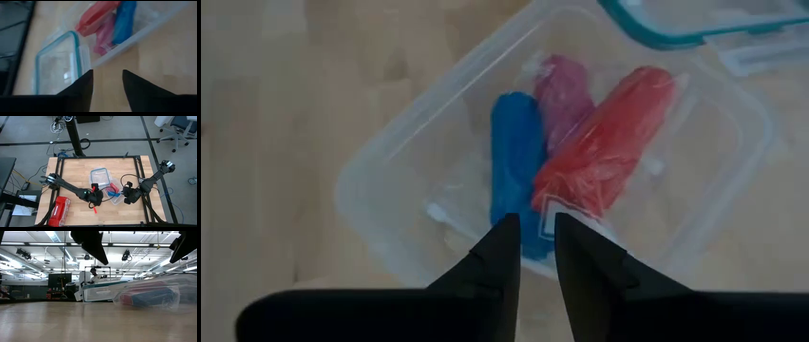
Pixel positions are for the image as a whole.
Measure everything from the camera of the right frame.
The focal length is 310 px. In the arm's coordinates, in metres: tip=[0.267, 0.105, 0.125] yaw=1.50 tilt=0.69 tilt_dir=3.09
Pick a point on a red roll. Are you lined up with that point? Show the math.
Red roll: pixel (610, 143)
Spot straight below the gripper: (525, 252)
Gap right in the picture ≈ 0.043 m
Gap up in the picture ≈ 0.051 m
Picture right, in the arm's axes = (cos(yaw), sin(yaw)) = (cos(1.50), sin(1.50)) = (0.071, 0.997)
Picture up, in the arm's axes = (-sin(yaw), cos(yaw)) = (-0.997, 0.071)
Move = gap right × picture right + gap up × picture up = 0.043 × (0.071, 0.997) + 0.051 × (-0.997, 0.071) = (-0.048, 0.046) m
New position = tip + move = (0.267, 0.105) + (-0.048, 0.046) = (0.219, 0.151) m
Distance to move = √((-0.048)² + 0.046²) = 0.066 m
Lined up (within 0.02 m)? 0.066 ≥ 0.02, so no
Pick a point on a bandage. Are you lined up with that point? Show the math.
Bandage: pixel (514, 163)
Spot straight below the gripper: (525, 252)
Gap right in the picture ≈ -0.008 m
Gap up in the picture ≈ 0.049 m
Picture right, in the arm's axes = (cos(yaw), sin(yaw)) = (cos(1.50), sin(1.50)) = (0.071, 0.997)
Picture up, in the arm's axes = (-sin(yaw), cos(yaw)) = (-0.997, 0.071)
Move = gap right × picture right + gap up × picture up = -0.008 × (0.071, 0.997) + 0.049 × (-0.997, 0.071) = (-0.049, -0.004) m
New position = tip + move = (0.267, 0.105) + (-0.049, -0.004) = (0.218, 0.101) m
Distance to move = √((-0.049)² + (-0.004)²) = 0.049 m
Lined up (within 0.02 m)? 0.049 ≥ 0.02, so no
